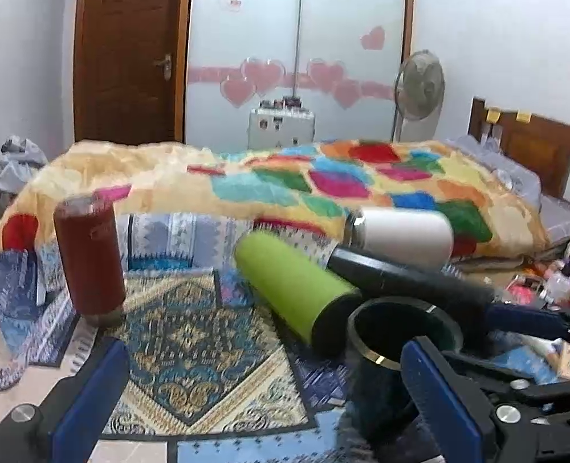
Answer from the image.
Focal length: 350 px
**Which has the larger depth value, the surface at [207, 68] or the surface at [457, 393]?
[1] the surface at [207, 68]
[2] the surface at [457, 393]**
[1]

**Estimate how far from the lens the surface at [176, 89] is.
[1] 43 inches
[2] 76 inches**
[2]

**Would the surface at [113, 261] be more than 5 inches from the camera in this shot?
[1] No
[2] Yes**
[2]

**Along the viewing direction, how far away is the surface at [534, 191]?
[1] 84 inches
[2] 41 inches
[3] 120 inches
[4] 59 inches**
[2]

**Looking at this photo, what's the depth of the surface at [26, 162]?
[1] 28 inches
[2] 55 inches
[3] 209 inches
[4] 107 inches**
[2]

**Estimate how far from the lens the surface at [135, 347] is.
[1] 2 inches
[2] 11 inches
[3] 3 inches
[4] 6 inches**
[2]

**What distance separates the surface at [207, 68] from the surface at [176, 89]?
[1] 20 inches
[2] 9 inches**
[2]

